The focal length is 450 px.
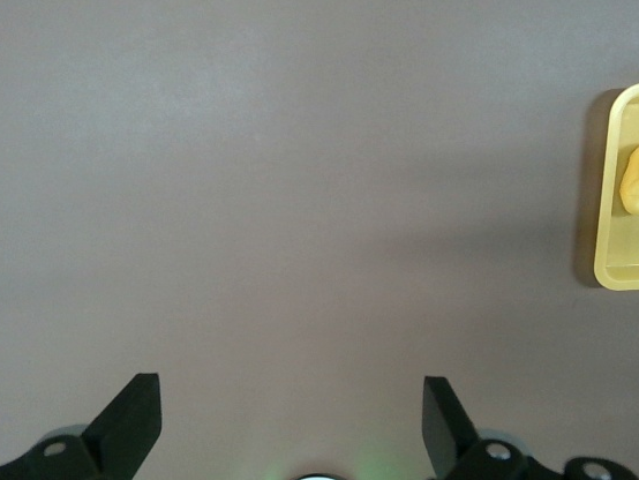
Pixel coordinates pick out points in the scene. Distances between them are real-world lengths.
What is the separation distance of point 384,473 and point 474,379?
20.3cm

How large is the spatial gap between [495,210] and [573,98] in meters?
0.166

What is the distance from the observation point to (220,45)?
0.551 m

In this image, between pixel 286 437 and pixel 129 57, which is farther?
pixel 286 437

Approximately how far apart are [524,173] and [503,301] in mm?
175

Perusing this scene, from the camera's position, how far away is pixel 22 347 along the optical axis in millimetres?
656

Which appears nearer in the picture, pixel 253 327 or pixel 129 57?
pixel 129 57

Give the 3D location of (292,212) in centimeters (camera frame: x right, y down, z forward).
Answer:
(-3.6, -3.6, 59.6)

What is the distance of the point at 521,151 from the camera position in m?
0.567

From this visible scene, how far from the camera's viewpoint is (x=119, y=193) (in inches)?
23.54

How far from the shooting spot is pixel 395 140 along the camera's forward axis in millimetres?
570

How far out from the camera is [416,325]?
0.625m

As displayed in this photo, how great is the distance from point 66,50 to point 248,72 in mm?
232

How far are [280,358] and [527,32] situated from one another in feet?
1.749

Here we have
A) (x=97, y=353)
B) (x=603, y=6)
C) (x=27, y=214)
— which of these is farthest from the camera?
(x=97, y=353)

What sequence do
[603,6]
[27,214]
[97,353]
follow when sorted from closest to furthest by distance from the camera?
[603,6] < [27,214] < [97,353]

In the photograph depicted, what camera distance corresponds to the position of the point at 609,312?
0.609 meters

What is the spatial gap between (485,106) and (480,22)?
0.100 metres

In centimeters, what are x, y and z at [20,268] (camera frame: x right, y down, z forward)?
(-42.3, 4.0, 62.8)

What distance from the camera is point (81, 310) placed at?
639 mm

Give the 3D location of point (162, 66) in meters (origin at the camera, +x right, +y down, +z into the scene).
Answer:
(-0.198, -0.219, 0.558)

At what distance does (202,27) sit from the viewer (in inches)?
21.51
